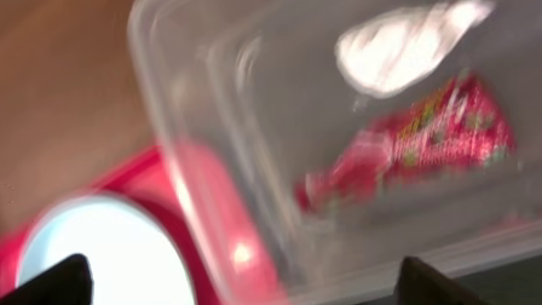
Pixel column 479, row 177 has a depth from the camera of 25 centimeters.
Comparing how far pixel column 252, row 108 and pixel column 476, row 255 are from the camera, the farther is pixel column 252, row 108.
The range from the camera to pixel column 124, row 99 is 33 centimeters.
